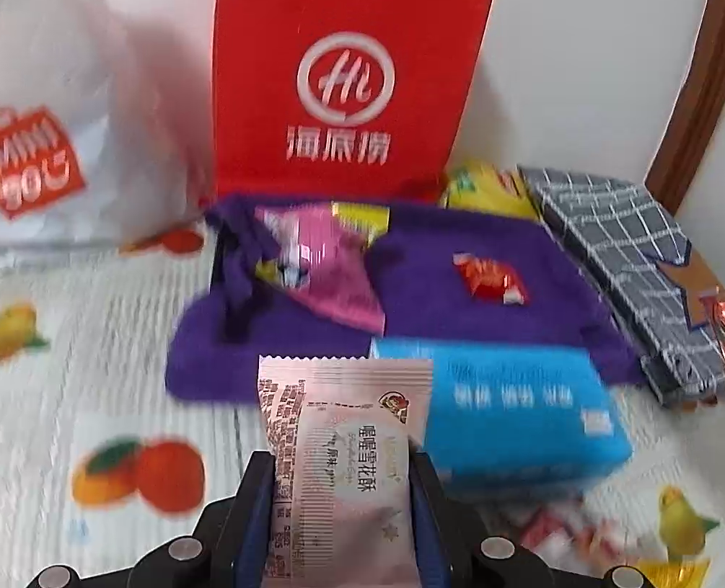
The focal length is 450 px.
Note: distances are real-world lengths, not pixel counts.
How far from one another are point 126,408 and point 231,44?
0.289 metres

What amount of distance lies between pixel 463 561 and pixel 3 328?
0.369 metres

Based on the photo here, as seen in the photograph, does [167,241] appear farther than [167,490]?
Yes

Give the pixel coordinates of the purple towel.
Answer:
(463, 292)

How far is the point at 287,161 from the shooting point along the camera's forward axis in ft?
1.300

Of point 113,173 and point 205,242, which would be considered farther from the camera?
point 205,242

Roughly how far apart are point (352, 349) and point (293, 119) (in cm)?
21.0

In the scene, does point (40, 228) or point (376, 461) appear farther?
point (40, 228)

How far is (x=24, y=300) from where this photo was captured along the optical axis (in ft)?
0.976

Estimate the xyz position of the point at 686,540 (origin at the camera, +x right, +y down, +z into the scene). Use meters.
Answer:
(0.246, 0.170, 0.224)

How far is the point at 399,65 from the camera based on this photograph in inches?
13.84

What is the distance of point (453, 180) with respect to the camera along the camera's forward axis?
0.476m

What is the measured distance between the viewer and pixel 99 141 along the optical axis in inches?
11.26

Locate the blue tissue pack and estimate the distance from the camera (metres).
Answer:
(521, 421), 0.218 metres

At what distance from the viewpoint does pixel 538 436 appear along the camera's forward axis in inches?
8.42

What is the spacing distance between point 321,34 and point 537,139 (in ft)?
1.188

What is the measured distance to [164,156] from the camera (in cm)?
35.2

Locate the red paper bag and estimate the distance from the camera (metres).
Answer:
(348, 90), 0.361 metres

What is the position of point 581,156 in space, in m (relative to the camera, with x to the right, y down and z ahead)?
(0.330, -0.217, 0.592)

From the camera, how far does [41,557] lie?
159mm

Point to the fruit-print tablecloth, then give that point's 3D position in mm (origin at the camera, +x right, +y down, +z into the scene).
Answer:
(9, 450), at (-223, 91, 200)

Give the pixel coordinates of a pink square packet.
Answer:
(344, 465)
